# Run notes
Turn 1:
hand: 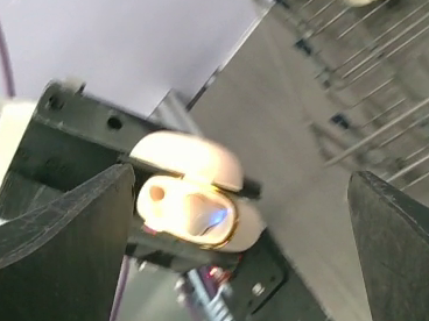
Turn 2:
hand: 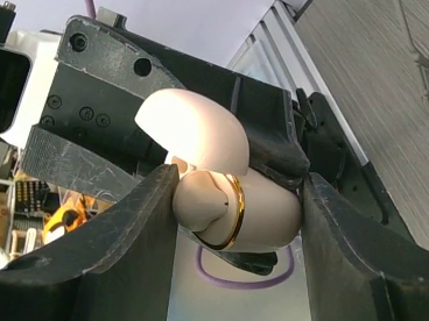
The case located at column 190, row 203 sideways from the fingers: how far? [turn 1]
Left by 0.7 inches

